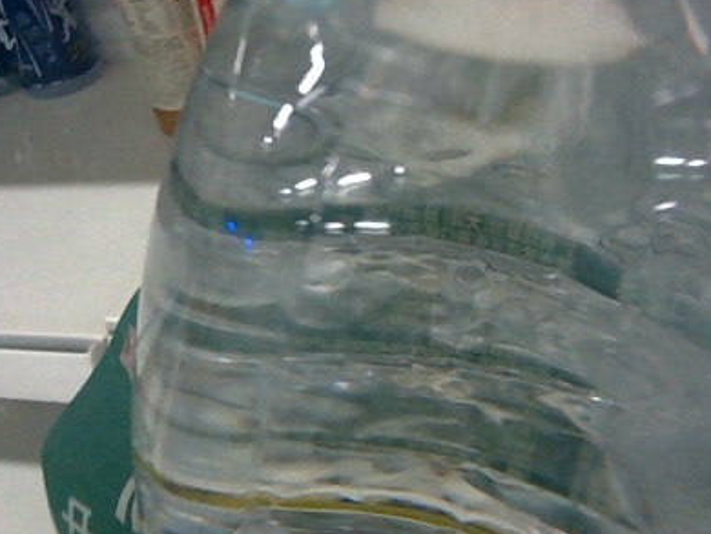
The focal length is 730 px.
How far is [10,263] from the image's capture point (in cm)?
43.1

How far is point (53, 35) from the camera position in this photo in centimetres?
56.7

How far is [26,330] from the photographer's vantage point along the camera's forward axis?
0.38 m

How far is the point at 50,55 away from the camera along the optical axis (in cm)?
57.5

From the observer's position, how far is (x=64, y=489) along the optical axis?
0.334 ft

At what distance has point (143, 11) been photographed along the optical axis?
44.1 cm

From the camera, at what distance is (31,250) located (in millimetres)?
438

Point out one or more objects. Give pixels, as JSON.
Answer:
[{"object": "water bottle", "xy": [507, 330]}]

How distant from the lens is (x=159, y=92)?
0.48 metres

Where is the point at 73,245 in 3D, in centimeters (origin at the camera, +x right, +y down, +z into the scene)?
(-17.0, -1.3, 43.6)
